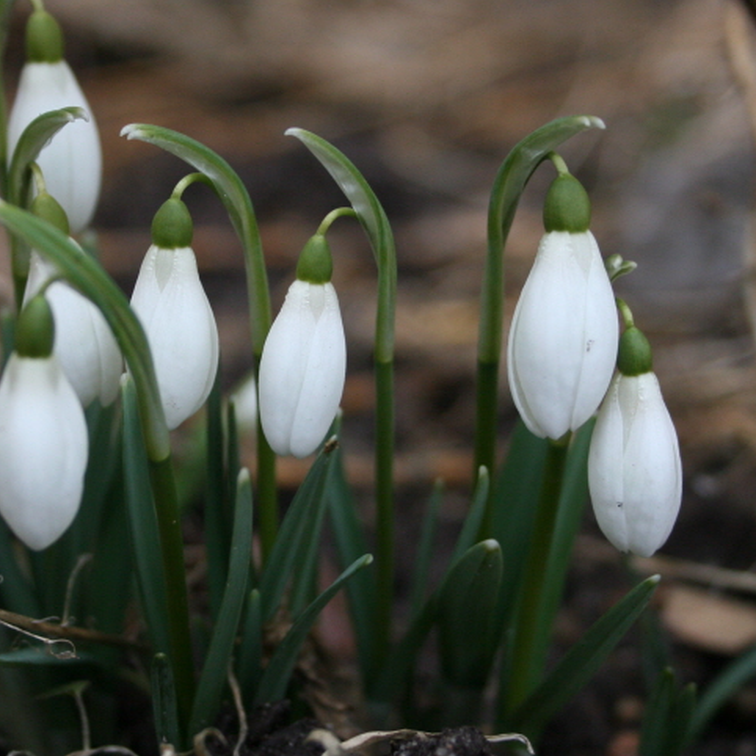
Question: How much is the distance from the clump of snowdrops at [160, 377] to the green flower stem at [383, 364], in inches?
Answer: 1.0 in

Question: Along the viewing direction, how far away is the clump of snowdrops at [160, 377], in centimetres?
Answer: 16.3 cm

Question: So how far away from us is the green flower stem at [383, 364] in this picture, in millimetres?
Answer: 173 mm

